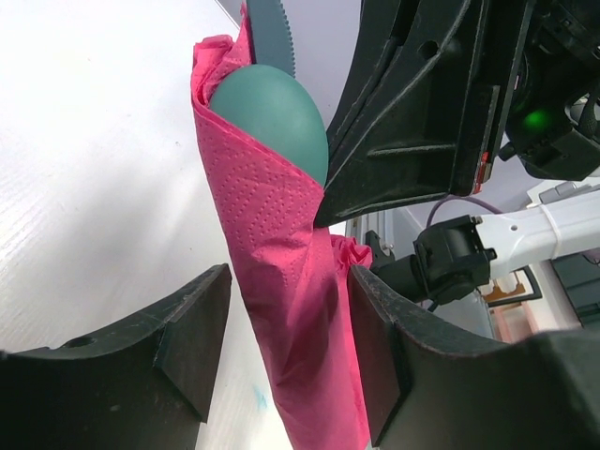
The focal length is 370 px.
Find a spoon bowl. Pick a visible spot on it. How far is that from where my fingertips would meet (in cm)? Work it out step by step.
Where the fingertips would meet: at (288, 270), depth ≈ 14.9 cm
Spoon bowl: at (273, 112), depth ≈ 9.8 cm
Ahead = object depth - fingertip depth = 9.8 - 14.9 = -5.1 cm
Right of the fingertips ≈ -0.2 cm
Down from the fingertips ≈ -4.8 cm
Total distance = √(ahead² + right² + down²) = √((-5.1)² + (-0.2)² + (-4.8)²) = 7.0 cm
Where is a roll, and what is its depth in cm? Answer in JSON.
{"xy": [282, 254], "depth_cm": 11.2}
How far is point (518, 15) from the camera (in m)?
0.148
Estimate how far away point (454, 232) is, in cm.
42.6
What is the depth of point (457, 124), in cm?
16.1
